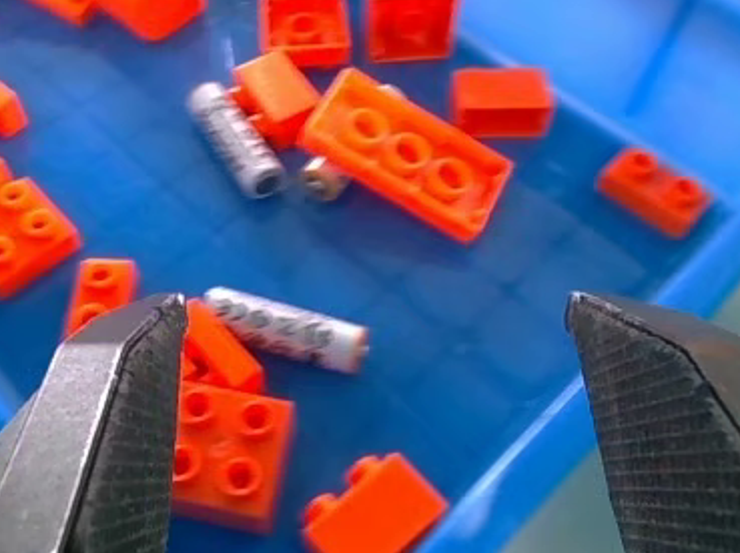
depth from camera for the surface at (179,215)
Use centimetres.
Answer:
23.7 cm or so.
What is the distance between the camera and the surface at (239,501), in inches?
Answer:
Maybe 7.0 in.
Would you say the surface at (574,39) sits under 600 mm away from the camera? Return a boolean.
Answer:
true
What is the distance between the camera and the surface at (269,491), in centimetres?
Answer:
That's 17.9 cm.
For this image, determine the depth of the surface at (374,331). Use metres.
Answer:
0.220 m, roughly.
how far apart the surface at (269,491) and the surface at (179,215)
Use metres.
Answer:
Around 0.096 m.
